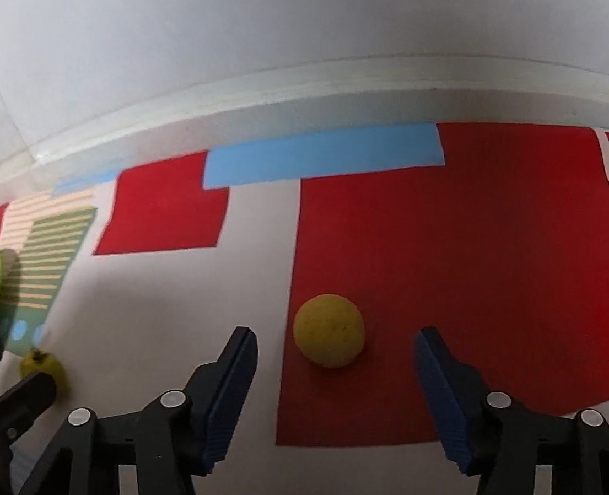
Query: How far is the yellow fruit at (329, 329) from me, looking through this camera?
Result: 4.9 inches
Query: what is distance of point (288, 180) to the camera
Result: 8.4 inches
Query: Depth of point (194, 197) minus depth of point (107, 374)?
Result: 2.8 inches
